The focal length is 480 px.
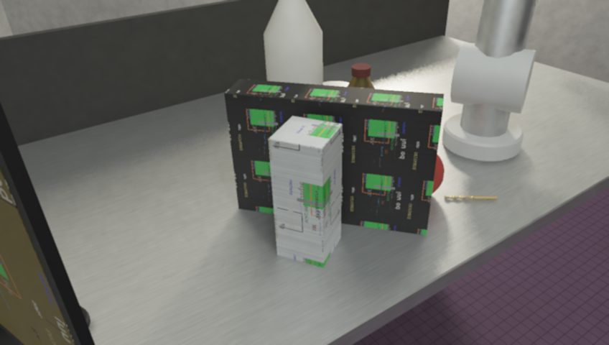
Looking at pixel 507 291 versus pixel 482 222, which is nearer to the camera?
pixel 482 222

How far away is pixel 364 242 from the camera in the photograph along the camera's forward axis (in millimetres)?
661

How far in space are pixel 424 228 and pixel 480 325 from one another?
3.562 feet

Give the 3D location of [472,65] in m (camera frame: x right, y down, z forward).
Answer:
(0.276, -0.175, 0.786)

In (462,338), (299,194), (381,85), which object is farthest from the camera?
(462,338)

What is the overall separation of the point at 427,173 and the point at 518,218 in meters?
0.184

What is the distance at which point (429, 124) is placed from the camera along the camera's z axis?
1.911 feet

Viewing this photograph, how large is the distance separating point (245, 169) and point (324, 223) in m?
0.166

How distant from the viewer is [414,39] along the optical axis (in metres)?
1.423

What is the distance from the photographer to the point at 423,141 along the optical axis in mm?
596

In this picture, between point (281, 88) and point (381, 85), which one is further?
point (381, 85)

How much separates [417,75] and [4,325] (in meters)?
1.025

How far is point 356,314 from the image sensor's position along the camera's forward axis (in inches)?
21.78

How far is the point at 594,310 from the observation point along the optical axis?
1615 millimetres

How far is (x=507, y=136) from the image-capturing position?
32.89 inches

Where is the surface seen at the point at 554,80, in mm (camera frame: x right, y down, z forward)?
(597, -221, 1145)

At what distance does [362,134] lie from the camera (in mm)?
613

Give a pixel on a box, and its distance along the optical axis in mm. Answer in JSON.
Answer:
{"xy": [307, 188], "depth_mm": 564}
